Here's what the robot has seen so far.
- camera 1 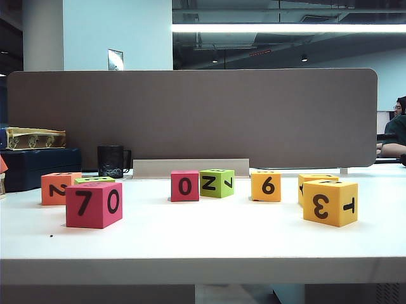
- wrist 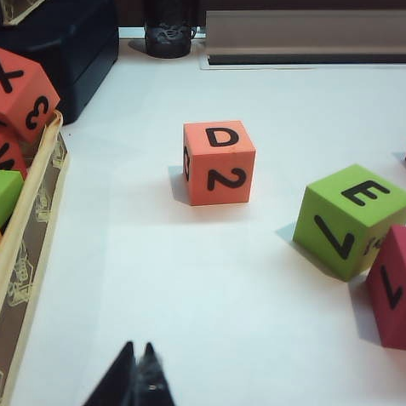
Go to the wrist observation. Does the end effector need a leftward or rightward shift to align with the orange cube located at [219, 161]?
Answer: Right.
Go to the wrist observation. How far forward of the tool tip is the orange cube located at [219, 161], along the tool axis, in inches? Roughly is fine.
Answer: 8 inches.
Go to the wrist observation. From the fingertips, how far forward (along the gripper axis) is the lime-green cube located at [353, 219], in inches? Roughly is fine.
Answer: 5 inches.
